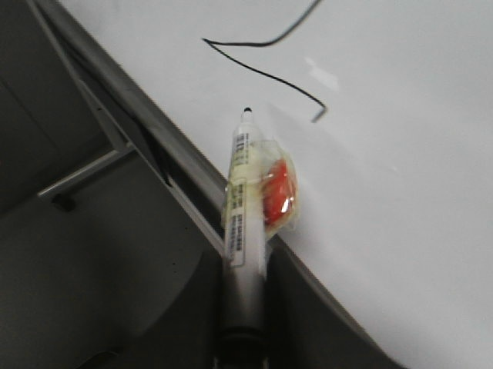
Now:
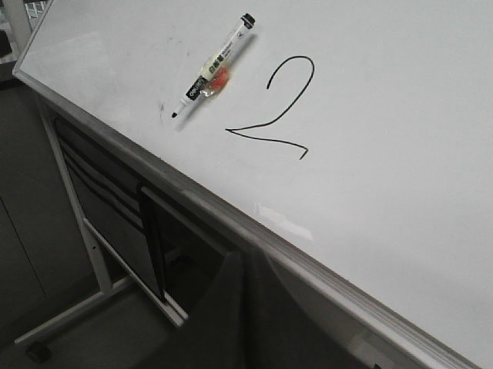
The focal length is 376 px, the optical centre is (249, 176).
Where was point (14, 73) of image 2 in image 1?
out of view
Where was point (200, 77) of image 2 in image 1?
out of view
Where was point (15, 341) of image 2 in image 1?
[38, 194]
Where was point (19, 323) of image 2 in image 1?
[39, 177]
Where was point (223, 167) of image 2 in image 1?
[199, 103]
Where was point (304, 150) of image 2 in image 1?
[320, 107]
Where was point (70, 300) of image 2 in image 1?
[85, 156]
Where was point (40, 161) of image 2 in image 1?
[16, 13]
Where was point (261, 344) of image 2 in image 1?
on the gripper
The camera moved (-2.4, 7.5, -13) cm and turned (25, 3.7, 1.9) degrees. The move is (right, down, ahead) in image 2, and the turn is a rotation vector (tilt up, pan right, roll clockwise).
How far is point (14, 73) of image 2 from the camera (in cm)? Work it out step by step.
Same point in image 1: out of view, so can't triangulate
Depth by eye ≈ 80.0 cm
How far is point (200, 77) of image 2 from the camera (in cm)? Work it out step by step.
Same point in image 1: out of view, so can't triangulate
Depth by eye ≈ 40.9 cm
